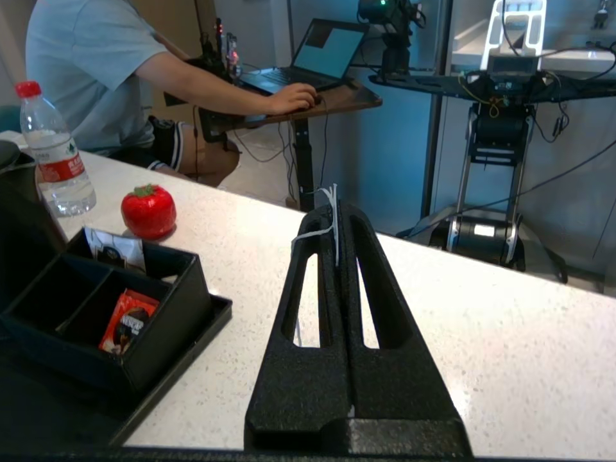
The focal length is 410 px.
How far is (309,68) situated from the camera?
1.506 metres

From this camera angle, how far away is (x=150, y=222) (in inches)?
23.12

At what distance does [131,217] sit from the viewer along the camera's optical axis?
1.925 feet

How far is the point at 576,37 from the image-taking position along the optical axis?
5.017 feet

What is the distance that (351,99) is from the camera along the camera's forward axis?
1250 millimetres

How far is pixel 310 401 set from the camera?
0.072m

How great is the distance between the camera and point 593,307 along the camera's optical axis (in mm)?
431

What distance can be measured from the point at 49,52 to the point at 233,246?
0.919 m

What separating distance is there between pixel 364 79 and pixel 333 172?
526 millimetres

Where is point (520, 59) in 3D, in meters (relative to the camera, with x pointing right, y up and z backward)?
(0.536, 0.435, -1.053)

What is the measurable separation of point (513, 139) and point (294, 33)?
1063 millimetres

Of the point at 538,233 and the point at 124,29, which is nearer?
the point at 124,29

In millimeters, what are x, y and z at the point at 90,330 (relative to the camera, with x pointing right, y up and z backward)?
(-215, -98, -403)

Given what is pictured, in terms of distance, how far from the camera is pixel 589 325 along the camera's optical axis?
412 millimetres

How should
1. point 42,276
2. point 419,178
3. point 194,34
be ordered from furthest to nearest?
point 194,34
point 419,178
point 42,276

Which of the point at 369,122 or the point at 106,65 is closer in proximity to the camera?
the point at 106,65

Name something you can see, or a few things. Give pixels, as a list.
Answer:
- thin white string [333, 228]

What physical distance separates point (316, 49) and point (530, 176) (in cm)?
88.1
